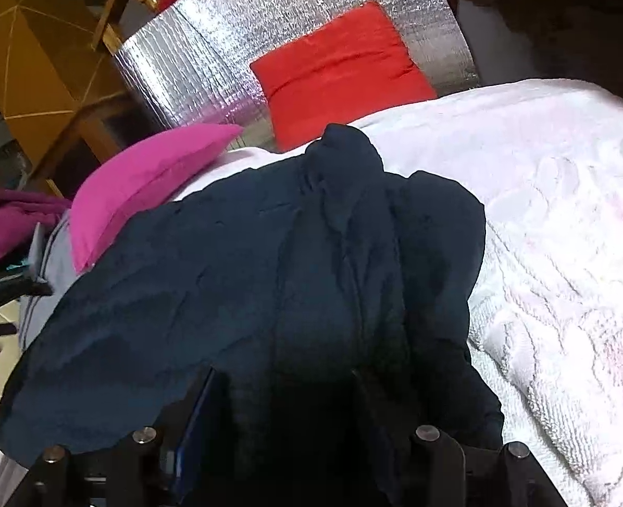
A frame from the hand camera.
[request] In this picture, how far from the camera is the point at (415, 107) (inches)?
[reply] 19.2 inches
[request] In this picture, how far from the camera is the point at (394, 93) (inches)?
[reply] 22.8 inches
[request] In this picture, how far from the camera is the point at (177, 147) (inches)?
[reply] 19.2 inches
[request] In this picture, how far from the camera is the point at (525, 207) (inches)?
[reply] 6.6 inches
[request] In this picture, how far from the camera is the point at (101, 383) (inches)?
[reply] 5.5 inches
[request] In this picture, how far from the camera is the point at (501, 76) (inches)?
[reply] 26.4 inches
